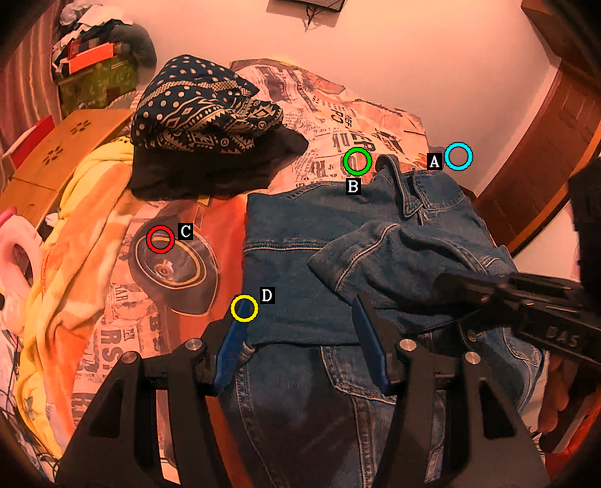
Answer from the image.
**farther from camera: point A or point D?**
point A

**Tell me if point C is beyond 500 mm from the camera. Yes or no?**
No.

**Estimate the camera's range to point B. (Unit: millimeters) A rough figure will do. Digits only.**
378

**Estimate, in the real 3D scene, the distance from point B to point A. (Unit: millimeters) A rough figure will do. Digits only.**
1803

